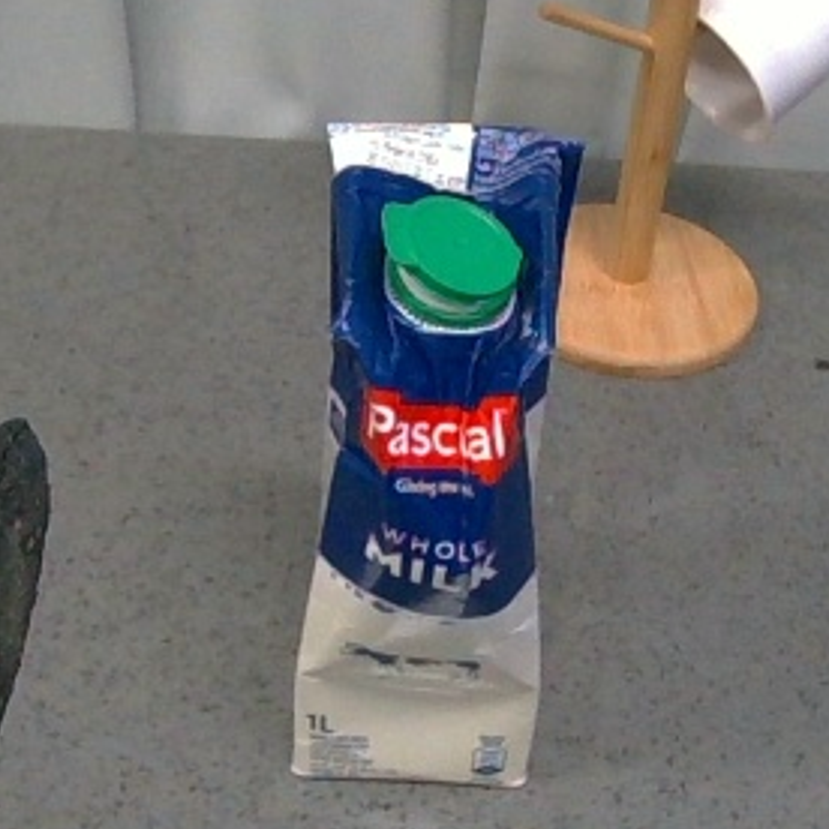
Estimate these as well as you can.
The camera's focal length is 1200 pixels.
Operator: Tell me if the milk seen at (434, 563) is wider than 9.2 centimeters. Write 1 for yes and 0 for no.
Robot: 0
